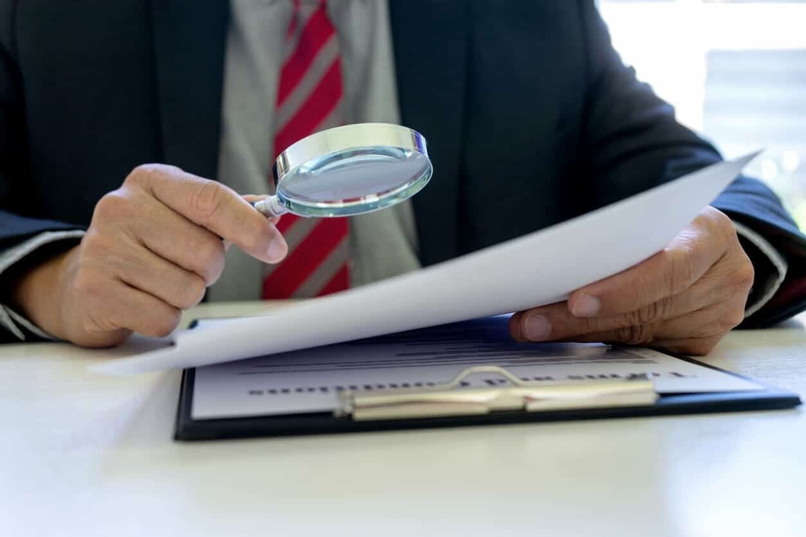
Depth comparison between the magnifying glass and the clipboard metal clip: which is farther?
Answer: The farther one is the magnifying glass.
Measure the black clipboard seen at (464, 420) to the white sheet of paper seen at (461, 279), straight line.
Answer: Around 56 mm, point to point.
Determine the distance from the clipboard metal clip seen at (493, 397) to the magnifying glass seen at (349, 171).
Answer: I get 144 mm.
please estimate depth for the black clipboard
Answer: Roughly 420 mm from the viewpoint.
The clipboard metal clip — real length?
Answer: About 126 mm.
